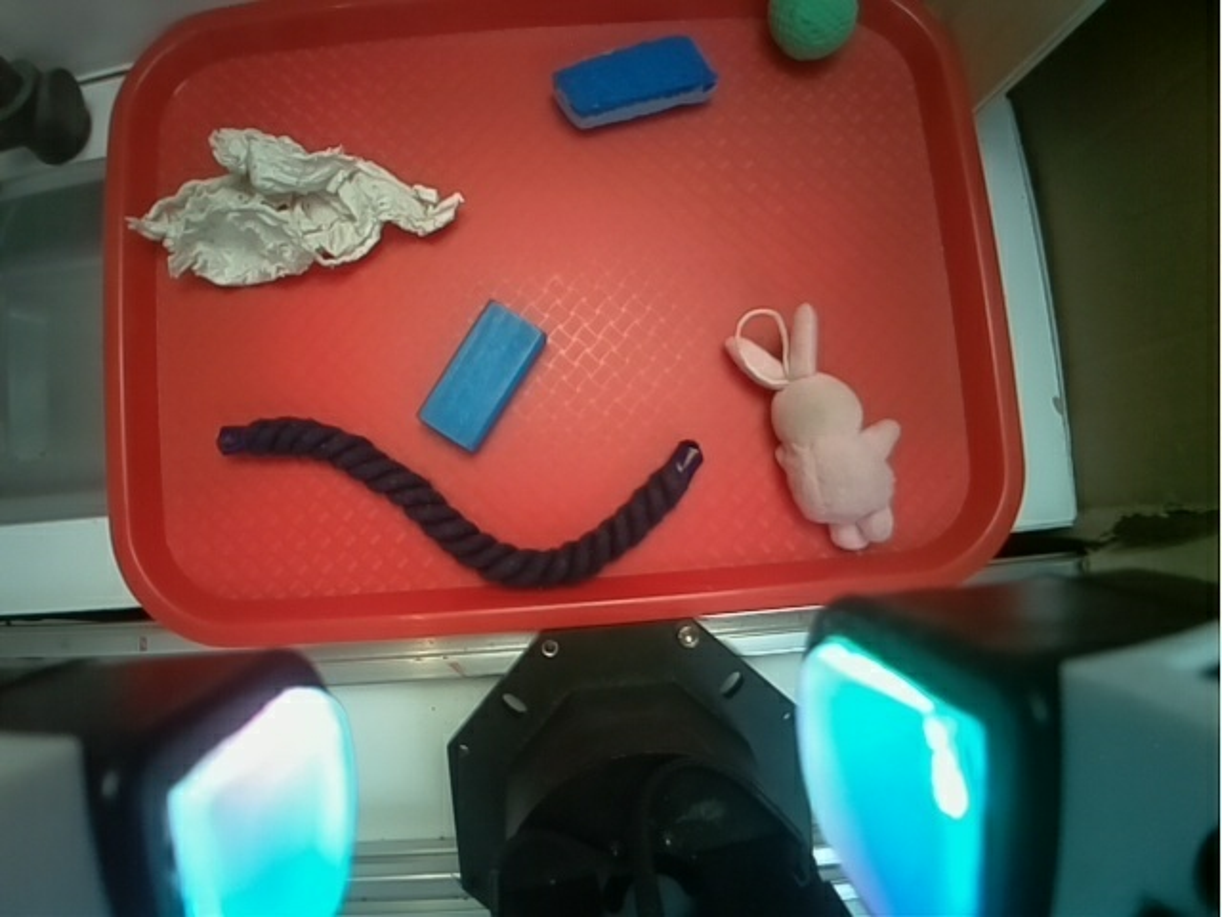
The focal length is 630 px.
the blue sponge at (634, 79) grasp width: 32 mm
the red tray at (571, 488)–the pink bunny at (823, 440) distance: 110 mm
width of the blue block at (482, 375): 29 mm
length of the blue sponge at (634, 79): 73 mm
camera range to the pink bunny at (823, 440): 261 mm
